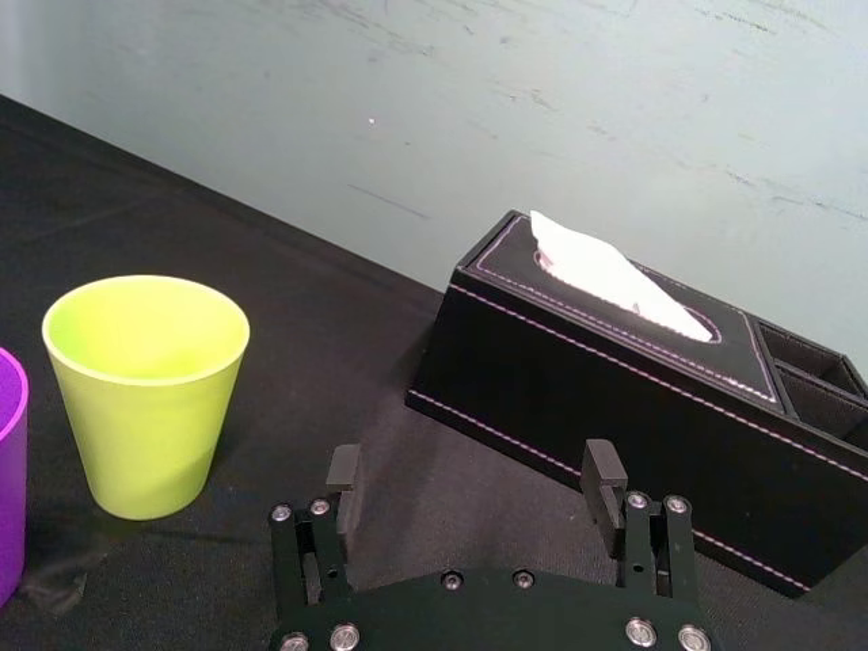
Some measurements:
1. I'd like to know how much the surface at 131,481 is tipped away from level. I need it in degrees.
81
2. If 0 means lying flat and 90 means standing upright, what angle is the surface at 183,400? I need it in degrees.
82
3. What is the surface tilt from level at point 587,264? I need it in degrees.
39
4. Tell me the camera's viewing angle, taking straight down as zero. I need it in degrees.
59
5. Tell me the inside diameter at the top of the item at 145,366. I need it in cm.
6
